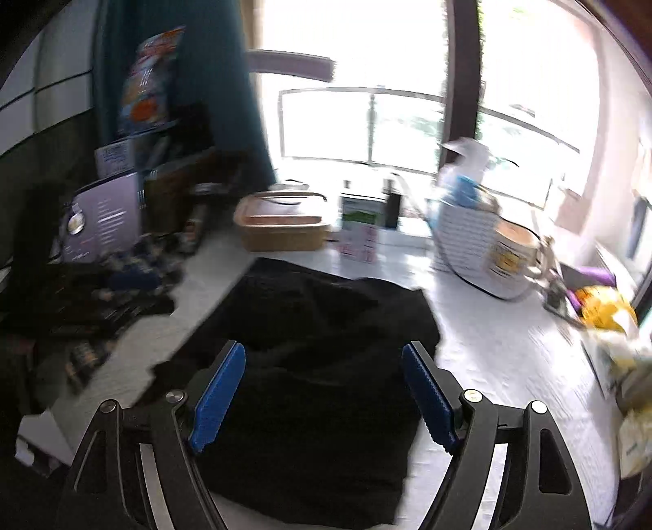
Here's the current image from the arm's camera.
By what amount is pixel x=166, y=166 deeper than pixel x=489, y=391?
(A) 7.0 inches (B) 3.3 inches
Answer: A
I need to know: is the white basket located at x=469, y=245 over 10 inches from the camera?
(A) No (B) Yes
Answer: B
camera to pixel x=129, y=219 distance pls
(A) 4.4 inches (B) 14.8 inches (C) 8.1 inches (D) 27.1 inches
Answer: B
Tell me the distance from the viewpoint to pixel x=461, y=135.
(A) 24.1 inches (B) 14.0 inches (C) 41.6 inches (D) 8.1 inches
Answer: B
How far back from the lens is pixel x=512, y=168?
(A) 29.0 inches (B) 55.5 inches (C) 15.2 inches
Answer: B
